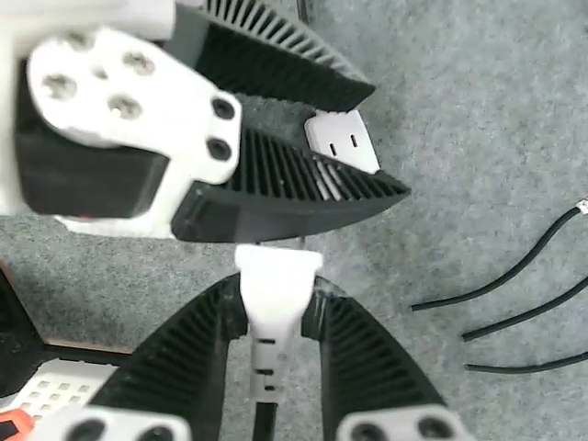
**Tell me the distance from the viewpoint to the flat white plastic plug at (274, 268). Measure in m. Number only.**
0.116

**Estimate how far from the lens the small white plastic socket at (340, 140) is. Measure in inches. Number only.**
8.7

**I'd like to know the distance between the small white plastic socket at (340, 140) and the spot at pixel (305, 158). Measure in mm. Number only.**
110

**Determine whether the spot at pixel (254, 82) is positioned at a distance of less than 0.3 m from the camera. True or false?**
True.

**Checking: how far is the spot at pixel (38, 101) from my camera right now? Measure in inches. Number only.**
2.8

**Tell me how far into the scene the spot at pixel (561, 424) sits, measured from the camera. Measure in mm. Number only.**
323

